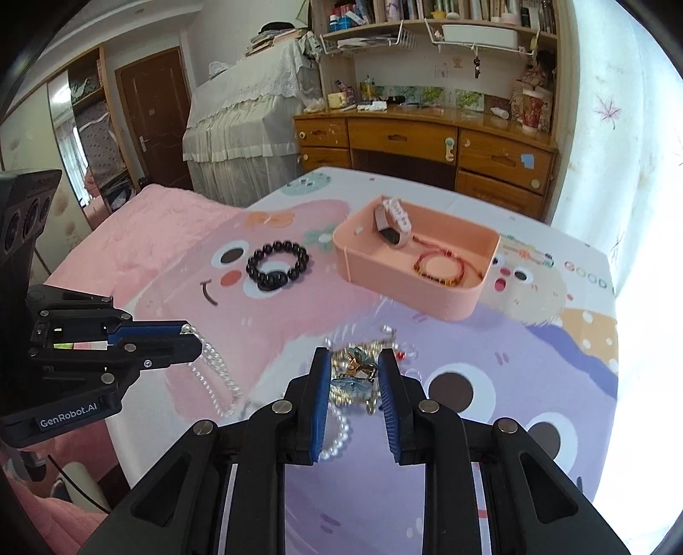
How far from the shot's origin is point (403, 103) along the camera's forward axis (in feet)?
3.471

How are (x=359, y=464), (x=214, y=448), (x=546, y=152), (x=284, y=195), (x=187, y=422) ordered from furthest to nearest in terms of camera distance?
(x=546, y=152) → (x=284, y=195) → (x=187, y=422) → (x=359, y=464) → (x=214, y=448)

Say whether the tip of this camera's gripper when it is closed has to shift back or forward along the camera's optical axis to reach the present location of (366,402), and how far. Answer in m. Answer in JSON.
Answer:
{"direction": "forward", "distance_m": 0.075}

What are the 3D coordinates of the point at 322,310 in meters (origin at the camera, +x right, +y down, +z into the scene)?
(-0.033, 0.018, 0.288)

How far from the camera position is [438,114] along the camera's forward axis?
32.64 inches

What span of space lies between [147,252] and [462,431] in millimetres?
1027

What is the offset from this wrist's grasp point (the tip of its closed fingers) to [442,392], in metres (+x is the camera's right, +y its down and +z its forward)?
(0.077, 0.049, 0.078)

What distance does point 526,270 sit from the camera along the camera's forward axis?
295 millimetres

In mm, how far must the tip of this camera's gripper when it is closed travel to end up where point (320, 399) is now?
43

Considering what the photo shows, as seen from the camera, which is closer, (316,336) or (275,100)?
(316,336)

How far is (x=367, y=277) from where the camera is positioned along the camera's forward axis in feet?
0.942

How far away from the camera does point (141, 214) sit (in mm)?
1026

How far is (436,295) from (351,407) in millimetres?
128

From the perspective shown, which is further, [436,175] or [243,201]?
[243,201]

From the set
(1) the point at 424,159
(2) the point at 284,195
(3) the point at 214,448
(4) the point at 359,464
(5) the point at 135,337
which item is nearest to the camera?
(3) the point at 214,448

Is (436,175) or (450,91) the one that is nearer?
(436,175)

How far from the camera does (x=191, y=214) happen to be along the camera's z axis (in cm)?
86.1

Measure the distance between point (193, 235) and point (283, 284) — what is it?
2.049 feet

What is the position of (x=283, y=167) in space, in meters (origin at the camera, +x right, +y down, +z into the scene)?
(-0.400, -0.723, 1.346)

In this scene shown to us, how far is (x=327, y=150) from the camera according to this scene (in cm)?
115.1

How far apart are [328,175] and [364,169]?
696 mm

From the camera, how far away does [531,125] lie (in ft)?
2.223

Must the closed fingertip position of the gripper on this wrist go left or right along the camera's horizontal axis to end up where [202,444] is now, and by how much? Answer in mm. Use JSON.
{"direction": "left", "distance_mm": 46}

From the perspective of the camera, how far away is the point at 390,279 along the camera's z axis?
26.6 cm

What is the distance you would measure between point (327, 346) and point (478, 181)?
34.36 inches

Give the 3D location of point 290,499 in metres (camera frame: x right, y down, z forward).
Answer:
(-0.049, 0.162, 0.155)

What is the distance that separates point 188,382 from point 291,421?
0.768ft
